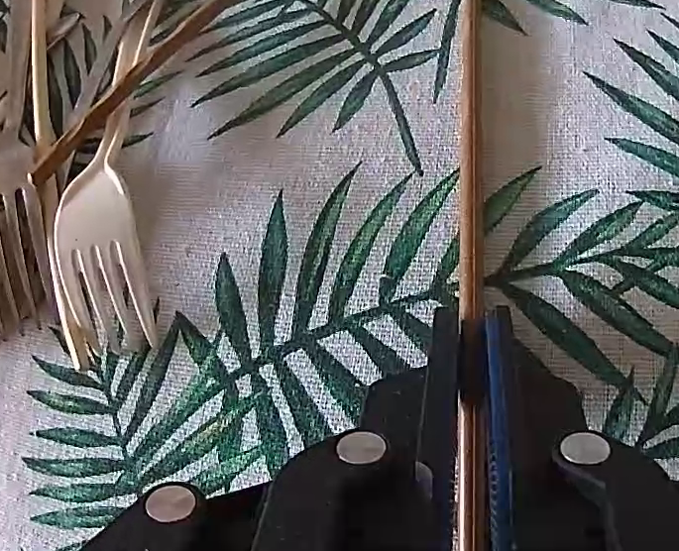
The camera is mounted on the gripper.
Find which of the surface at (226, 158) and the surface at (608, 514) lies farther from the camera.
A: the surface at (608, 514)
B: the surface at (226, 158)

B: the surface at (226, 158)

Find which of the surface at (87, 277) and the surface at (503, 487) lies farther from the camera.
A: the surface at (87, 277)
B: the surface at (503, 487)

A: the surface at (87, 277)

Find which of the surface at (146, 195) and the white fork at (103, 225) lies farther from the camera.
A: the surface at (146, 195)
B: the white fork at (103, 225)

A: the surface at (146, 195)

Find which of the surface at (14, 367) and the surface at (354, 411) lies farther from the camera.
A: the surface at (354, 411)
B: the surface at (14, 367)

B: the surface at (14, 367)

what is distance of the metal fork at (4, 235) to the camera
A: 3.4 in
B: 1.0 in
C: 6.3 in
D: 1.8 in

C: 6.3 in

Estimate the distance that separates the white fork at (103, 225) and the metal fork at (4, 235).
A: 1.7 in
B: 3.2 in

A: 1.7 in

